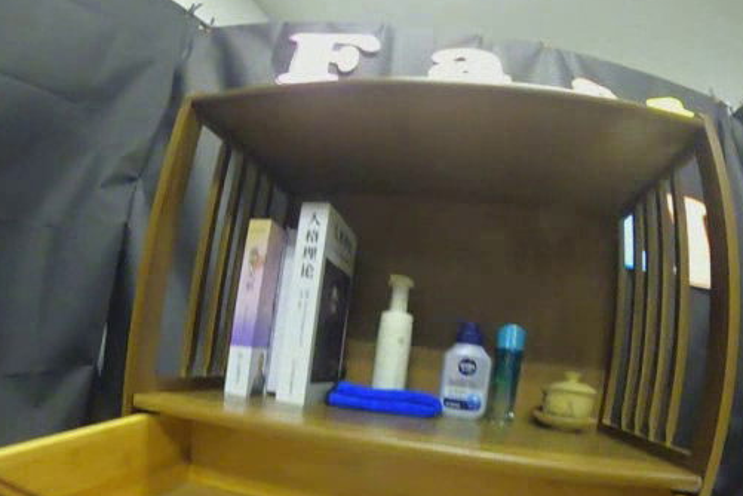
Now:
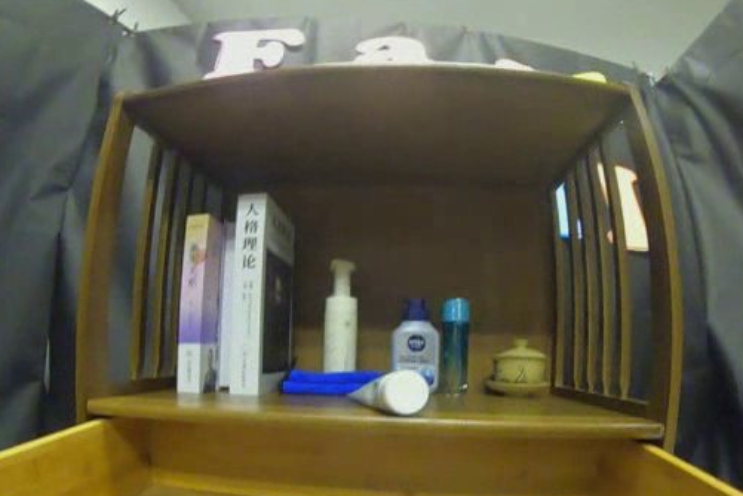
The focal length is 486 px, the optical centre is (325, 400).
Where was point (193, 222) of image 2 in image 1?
[255, 226]
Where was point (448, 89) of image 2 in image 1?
[520, 110]
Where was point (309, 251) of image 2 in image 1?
[369, 264]
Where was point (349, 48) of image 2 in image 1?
[424, 58]
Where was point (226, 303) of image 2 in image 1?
[281, 310]
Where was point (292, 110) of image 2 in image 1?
[362, 121]
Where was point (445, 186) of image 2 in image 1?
[514, 207]
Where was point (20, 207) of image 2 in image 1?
[88, 193]
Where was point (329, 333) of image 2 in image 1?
[382, 348]
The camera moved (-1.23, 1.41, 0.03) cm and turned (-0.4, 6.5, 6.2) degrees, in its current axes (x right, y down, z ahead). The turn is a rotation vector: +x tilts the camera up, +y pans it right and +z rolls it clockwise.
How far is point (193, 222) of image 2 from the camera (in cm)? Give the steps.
In image 1: (255, 226)
Lens distortion: too large to triangulate
Depth ≈ 53.2 cm
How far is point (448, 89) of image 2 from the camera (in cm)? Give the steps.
In image 1: (520, 110)
Lens distortion: too large to triangulate
Depth ≈ 40.5 cm
